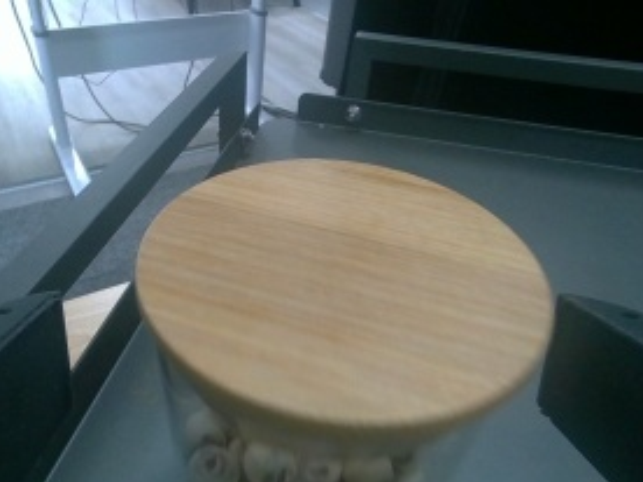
Input: how wide would u say the round wooden lid at (345, 296) is
[centimetres] Number only.
Output: 6.2
